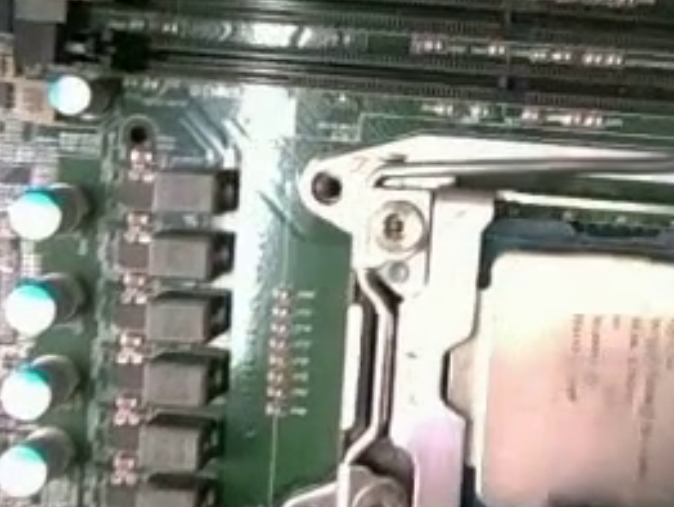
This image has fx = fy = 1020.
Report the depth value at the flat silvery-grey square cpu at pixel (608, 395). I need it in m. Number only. 0.157
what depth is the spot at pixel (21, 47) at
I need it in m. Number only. 0.158
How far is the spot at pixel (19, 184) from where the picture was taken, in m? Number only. 0.180
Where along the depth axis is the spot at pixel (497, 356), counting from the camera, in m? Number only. 0.160
